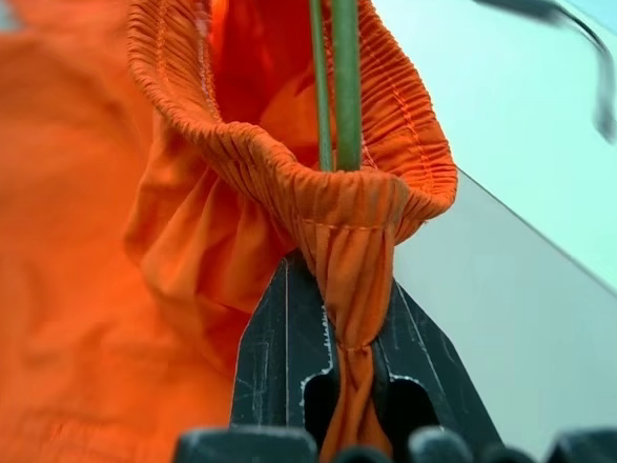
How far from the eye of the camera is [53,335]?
5.85 inches

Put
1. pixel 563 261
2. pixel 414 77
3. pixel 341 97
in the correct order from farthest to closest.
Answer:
pixel 563 261
pixel 414 77
pixel 341 97

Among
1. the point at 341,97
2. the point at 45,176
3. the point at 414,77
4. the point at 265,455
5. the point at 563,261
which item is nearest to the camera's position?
the point at 265,455

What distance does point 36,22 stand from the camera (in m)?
0.234

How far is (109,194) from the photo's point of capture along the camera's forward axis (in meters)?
0.177

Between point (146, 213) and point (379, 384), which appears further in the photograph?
point (146, 213)

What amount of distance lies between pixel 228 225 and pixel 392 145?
0.051m

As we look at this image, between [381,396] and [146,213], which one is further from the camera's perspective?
[146,213]

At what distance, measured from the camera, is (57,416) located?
131 millimetres

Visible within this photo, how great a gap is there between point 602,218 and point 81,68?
0.370 meters

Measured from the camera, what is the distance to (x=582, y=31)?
49.4 cm

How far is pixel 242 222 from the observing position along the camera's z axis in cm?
10.9

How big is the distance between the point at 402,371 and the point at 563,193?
0.331 m

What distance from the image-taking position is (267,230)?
10.4 centimetres

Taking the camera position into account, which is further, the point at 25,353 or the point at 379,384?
the point at 25,353

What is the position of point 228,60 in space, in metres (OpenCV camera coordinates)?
(-0.027, -0.059, 0.142)

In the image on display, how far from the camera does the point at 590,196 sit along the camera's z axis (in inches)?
13.31

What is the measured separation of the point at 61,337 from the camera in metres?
0.146

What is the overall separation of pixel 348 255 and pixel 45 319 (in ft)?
0.479

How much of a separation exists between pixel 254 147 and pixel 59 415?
0.394 feet

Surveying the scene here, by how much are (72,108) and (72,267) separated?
0.082m

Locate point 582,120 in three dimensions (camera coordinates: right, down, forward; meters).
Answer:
(0.257, -0.104, 0.394)

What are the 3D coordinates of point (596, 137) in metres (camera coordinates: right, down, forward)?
(0.264, -0.086, 0.386)
